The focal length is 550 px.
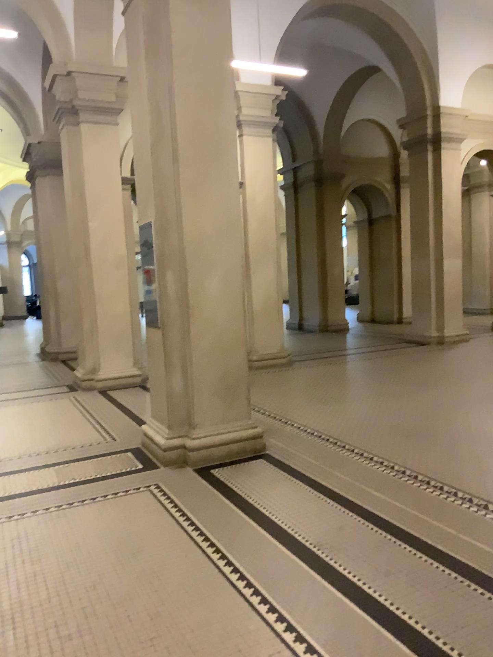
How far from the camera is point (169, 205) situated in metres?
4.52

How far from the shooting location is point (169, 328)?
15.6 feet

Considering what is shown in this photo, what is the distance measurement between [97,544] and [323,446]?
85.0 inches

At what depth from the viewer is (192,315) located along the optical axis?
466 cm

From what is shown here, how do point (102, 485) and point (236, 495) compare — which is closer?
point (236, 495)

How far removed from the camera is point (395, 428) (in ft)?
16.2

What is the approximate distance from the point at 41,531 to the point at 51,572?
21.7 inches

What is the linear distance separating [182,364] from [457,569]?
271 centimetres

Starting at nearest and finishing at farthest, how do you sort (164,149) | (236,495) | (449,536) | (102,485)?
(449,536) → (236,495) → (102,485) → (164,149)

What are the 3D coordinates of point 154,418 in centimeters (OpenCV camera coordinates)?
(-82, 87, 489)

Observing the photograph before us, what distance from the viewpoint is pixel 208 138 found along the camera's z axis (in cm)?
454

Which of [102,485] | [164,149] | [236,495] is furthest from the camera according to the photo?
[164,149]

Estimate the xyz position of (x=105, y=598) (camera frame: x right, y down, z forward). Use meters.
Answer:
(-0.68, 1.34, 2.64)

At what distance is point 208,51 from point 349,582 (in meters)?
4.04

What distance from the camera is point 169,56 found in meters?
4.38

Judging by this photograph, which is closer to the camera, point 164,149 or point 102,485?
point 102,485

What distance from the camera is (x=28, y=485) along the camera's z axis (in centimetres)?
415

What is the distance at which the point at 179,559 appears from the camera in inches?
117

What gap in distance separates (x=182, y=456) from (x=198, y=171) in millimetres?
2379

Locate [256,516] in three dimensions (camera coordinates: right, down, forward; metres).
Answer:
(0.07, 1.24, 3.48)

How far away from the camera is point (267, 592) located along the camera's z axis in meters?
2.62

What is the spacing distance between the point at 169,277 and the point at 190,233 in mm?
412
